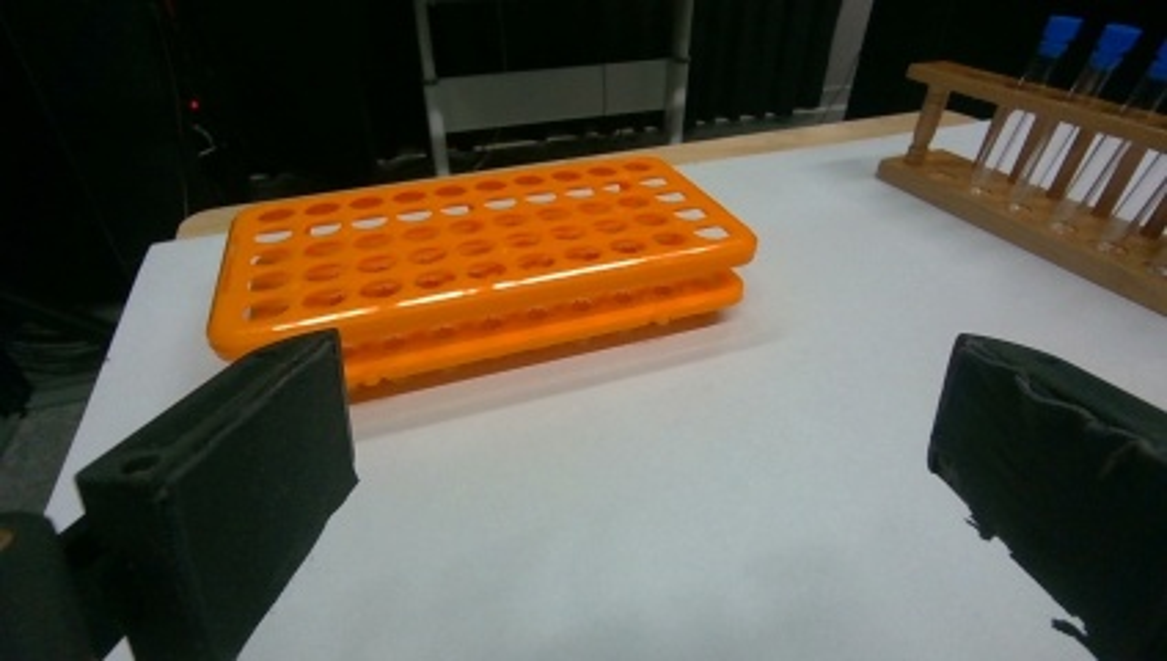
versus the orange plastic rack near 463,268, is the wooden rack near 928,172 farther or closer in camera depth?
Farther

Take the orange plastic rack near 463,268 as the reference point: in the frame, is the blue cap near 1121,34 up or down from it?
Up

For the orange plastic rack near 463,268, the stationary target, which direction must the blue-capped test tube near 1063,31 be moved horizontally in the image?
Left

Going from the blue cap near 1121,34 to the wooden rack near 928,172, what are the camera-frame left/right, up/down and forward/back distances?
Left by 3.5 centimeters; down by 4.3 centimeters; forward by 12.0 centimeters

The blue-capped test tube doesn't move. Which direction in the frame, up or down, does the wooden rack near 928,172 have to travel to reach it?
Up

